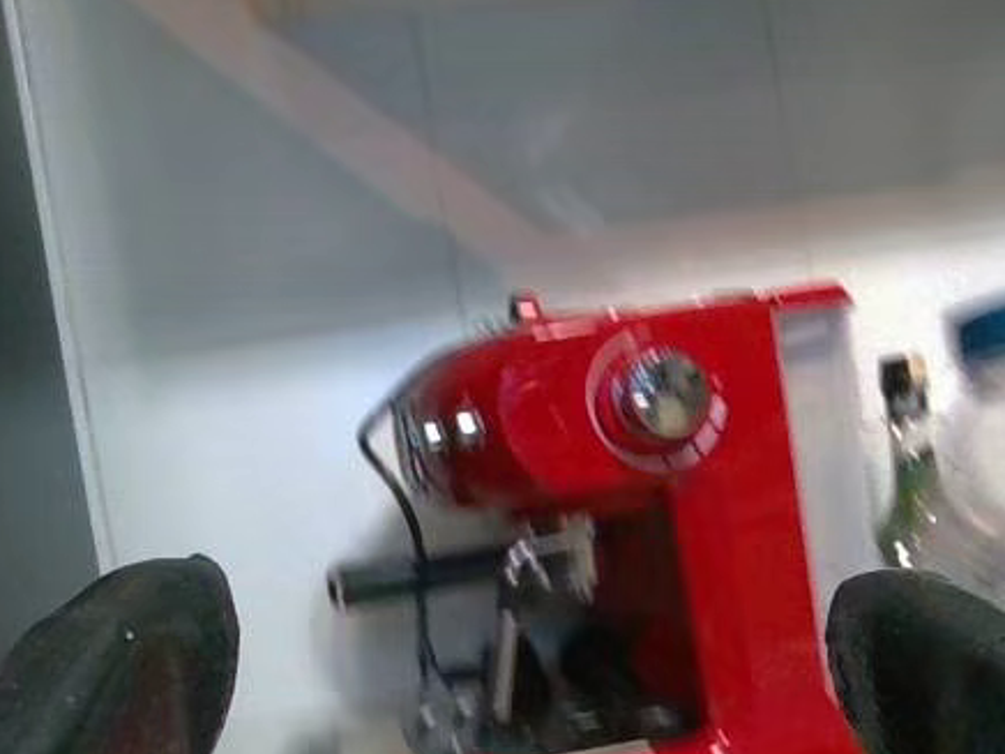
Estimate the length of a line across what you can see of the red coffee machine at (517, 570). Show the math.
Real size ≈ 27.0 cm
Opposite edges: (330, 578), (806, 558)
Size in the image = √((806 − 330)² + (578 − 558)²) = 476 px
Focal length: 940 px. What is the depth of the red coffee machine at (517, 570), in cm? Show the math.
Depth = focal length × real size ÷ size in the image = 940 × 27.0 ÷ 476 = 53.3 cm
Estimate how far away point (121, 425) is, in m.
0.66
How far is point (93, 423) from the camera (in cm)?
65.7
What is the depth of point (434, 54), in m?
0.70
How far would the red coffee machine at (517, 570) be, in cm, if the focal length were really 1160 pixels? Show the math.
Depth = focal length × real size ÷ size in the image = 1160 × 27.0 ÷ 476 = 65.8 cm
